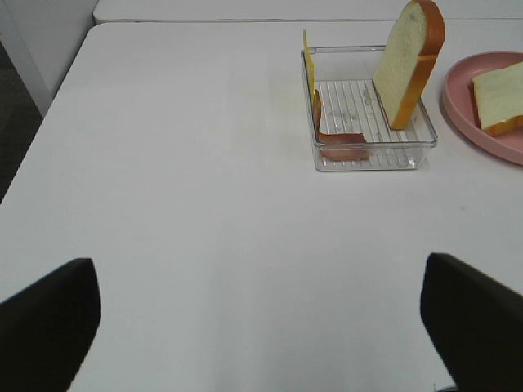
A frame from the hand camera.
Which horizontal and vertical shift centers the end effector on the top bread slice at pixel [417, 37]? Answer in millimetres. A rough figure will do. Right by 179 millimetres; up by 59 millimetres.
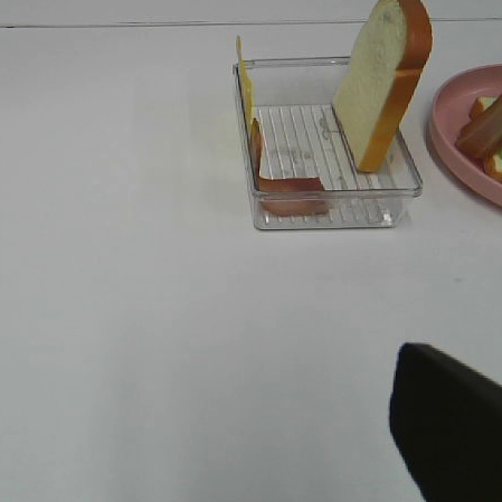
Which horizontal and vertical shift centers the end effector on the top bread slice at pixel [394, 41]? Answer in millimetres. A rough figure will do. Right by 185 millimetres; up by 63 millimetres.
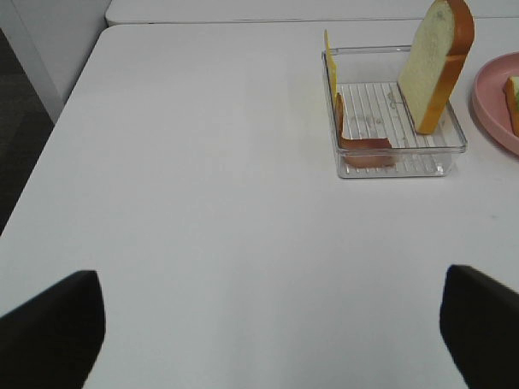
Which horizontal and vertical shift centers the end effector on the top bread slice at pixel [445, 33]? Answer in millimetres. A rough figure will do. Right by 186 millimetres; up by 64 millimetres.
